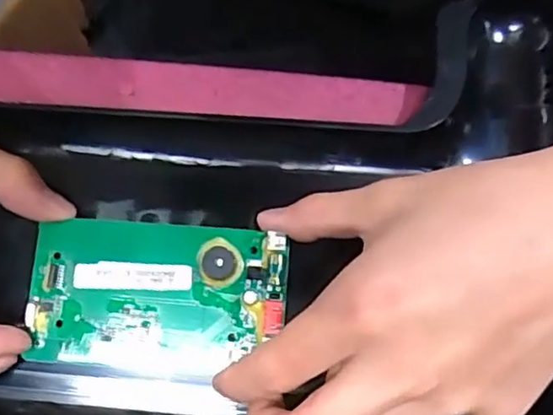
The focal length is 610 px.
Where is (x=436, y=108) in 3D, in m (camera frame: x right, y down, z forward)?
(0.069, -0.043, 0.269)

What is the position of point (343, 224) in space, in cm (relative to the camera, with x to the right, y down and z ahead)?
(2.5, 0.7, 23.3)

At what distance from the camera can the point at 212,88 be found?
285 millimetres

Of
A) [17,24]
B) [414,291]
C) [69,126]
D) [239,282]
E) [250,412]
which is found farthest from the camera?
[17,24]

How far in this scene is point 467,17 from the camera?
10.74 inches

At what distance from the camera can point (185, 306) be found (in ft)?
0.826

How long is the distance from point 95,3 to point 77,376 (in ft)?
1.127

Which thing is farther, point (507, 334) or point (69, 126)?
point (69, 126)

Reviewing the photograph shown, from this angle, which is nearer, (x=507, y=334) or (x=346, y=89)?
(x=507, y=334)

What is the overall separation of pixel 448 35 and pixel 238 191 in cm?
17.1

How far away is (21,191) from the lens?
243 millimetres

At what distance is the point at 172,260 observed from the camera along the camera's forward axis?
256 millimetres

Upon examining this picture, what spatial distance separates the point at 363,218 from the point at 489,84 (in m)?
0.097

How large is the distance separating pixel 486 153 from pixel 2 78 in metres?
0.226

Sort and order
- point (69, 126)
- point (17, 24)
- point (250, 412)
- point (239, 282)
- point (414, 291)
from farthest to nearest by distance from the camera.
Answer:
point (17, 24), point (69, 126), point (239, 282), point (250, 412), point (414, 291)

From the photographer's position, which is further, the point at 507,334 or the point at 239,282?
the point at 239,282

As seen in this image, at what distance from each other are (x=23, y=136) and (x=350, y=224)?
15.7 cm

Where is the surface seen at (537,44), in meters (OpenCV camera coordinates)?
(0.114, -0.072, 0.275)

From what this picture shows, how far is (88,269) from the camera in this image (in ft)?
0.833

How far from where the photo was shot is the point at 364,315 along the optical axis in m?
0.187

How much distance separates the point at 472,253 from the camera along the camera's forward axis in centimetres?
18.6

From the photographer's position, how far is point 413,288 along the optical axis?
0.606 feet
